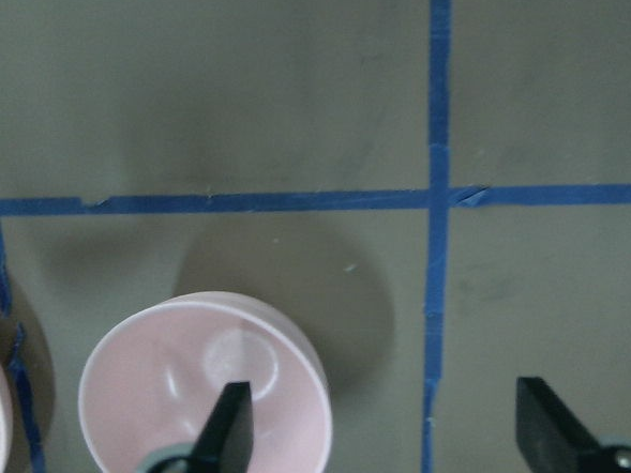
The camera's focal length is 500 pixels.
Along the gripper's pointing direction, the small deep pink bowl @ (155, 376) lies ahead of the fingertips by 10.4 cm.
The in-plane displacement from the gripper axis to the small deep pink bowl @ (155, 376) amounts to 11.5 cm left and 3.9 cm down.
